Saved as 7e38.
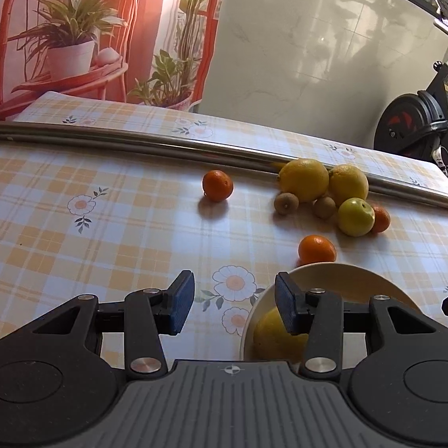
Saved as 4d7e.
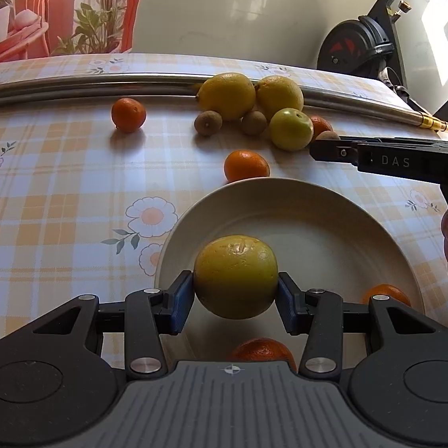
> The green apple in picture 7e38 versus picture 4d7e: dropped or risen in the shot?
dropped
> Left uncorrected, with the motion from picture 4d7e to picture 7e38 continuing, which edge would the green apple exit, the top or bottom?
bottom
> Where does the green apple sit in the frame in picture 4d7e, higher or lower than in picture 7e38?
higher
